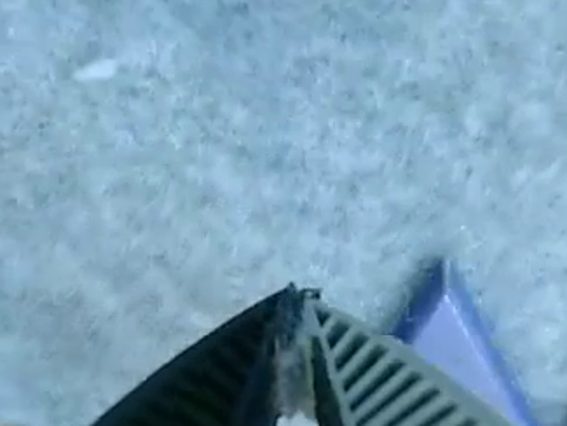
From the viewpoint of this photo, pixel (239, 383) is 108 mm away.
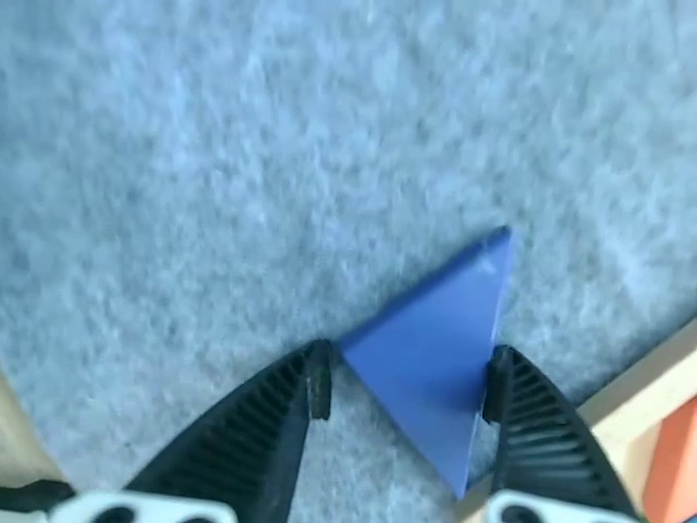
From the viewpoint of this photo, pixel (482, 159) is 106 mm away.
